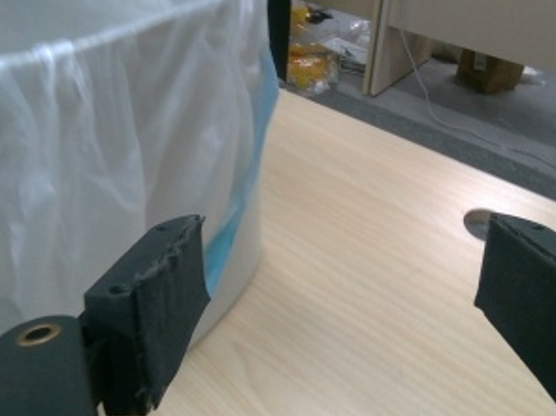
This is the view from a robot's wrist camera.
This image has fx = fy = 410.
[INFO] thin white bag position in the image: column 48, row 160
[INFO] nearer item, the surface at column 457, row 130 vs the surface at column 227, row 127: the surface at column 227, row 127
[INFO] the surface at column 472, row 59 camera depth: 182.3 centimeters
